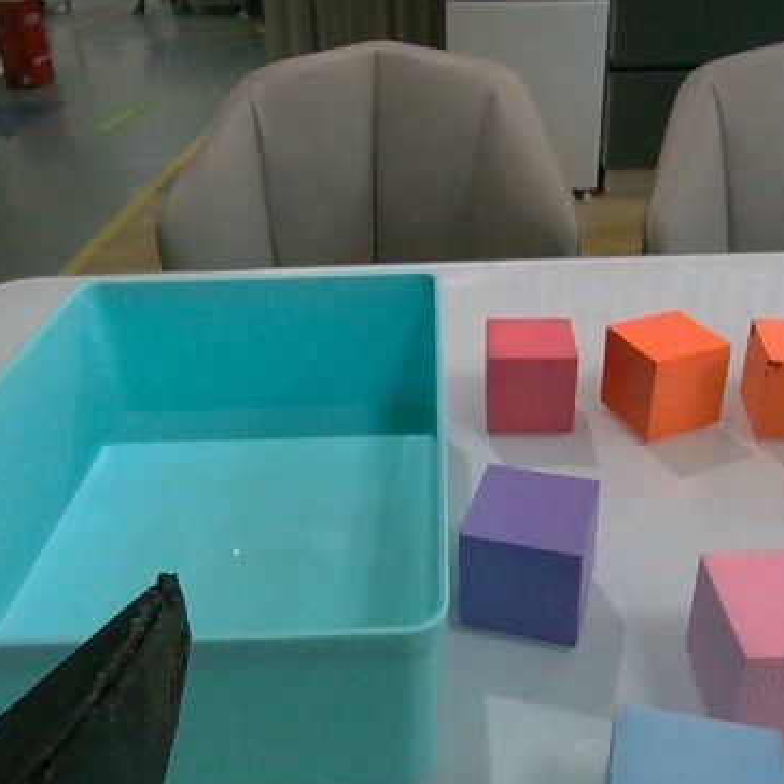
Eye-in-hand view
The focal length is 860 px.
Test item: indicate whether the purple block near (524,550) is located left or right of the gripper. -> right
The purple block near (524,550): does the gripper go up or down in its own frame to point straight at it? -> down
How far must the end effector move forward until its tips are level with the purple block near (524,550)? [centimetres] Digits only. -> 22.5
